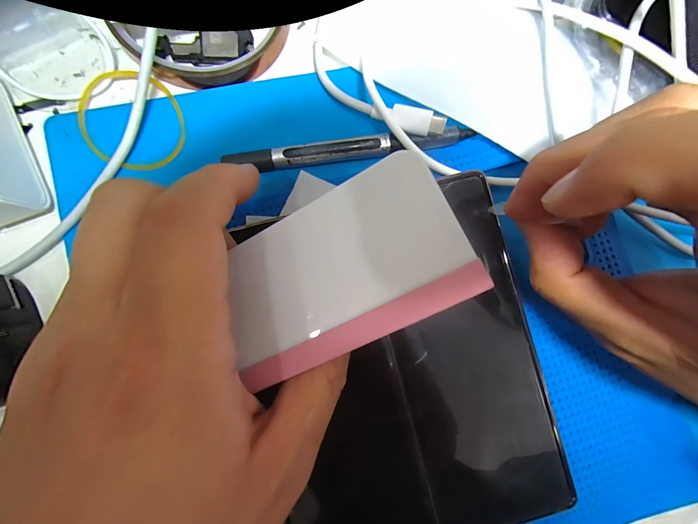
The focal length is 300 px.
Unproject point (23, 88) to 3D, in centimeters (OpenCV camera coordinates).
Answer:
(-15.2, -8.1, 13.9)

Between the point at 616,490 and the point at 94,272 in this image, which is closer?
the point at 94,272

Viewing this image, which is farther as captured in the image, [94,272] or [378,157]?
[378,157]

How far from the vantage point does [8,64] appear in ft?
0.448

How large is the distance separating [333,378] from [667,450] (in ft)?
0.569

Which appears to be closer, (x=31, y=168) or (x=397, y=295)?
(x=397, y=295)

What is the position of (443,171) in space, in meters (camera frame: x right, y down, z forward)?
(0.045, -0.043, 0.142)

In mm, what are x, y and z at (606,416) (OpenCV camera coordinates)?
(126, 75, 145)

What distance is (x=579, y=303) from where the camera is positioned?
4.24 inches

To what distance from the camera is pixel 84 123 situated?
13.7cm

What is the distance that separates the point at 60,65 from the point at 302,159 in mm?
126

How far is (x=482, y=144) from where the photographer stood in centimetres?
14.7

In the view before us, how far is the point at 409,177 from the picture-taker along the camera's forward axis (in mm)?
92

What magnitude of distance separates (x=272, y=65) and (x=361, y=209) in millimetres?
104

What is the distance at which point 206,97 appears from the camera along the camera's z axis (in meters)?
0.145

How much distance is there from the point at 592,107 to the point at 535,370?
13.7 centimetres

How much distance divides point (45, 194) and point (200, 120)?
2.96 inches

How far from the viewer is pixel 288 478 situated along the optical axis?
89 millimetres

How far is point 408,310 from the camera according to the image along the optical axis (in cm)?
9.2

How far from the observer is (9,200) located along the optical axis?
11.5cm

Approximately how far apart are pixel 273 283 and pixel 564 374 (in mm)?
146
